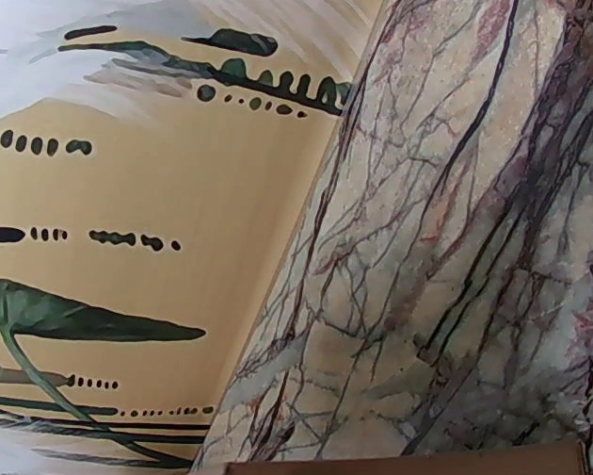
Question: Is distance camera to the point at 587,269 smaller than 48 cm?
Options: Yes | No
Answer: Yes

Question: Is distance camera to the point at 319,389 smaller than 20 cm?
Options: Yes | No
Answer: No

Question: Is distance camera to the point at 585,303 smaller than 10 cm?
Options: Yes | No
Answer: No

